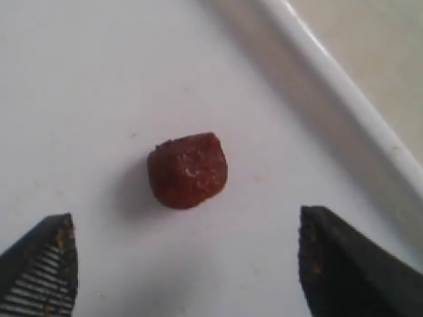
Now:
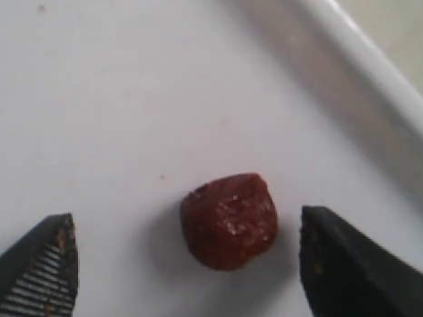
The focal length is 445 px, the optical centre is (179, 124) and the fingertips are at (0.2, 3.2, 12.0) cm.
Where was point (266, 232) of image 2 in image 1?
[218, 178]
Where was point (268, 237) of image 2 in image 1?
[219, 182]
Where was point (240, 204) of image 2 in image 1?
[197, 155]
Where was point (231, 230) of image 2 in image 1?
[190, 175]
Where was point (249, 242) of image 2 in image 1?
[204, 185]
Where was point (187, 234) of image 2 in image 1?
[152, 181]
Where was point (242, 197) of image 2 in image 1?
[199, 149]
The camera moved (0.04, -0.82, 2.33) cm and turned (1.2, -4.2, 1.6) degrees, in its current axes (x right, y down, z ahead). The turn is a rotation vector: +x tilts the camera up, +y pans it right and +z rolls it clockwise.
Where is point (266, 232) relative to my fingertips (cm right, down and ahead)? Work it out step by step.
In image 1: (218, 178)
Lens distortion: small
With the camera's turn undone = (218, 178) rotated by (-1.2, 4.2, -1.6) degrees = (253, 186)
Shift in y = 186 - 232 = -46 px
Pixels from centre = 186 - 124 = 62 px
Depth = (focal length * move down - pixels from centre * move ahead) / shift = (445 * (-0.82) - 62 * 2.33) / (-46) = (-364.9 - 144.46) / (-46) = -509.36 / (-46) = 11.1 cm
Right of the camera = (x - centre x) * depth / focal length = (266 - 179) * 11.1 / 445 = 2.2 cm
Down from the camera = (y - centre y) * depth / focal length = (232 - 124) * 11.1 / 445 = 2.7 cm
Offset = (right, down, depth) - fingertips = (2.2, 2.7, 11.1) - (0.2, 3.2, 12.0) = (2.0, -0.5, -0.9) cm
Between the fingers? yes
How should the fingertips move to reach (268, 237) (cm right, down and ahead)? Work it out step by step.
In image 1: (219, 182)
Lens distortion: small
With the camera's turn undone = (219, 182) rotated by (-1.2, 4.2, -1.6) degrees = (254, 190)
Shift in y = 190 - 237 = -47 px
Pixels from centre = 190 - 124 = 66 px
Depth = (focal length * move down - pixels from centre * move ahead) / shift = (445 * (-0.82) - 66 * 2.33) / (-47) = (-364.9 - 153.78) / (-47) = -518.68 / (-47) = 11.0 cm
Right of the camera = (x - centre x) * depth / focal length = (268 - 179) * 11.0 / 445 = 2.2 cm
Down from the camera = (y - centre y) * depth / focal length = (237 - 124) * 11.0 / 445 = 2.8 cm
Offset = (right, down, depth) - fingertips = (2.2, 2.8, 11.0) - (0.2, 3.2, 12.0) = (2.0, -0.4, -1.0) cm
Between the fingers? maybe
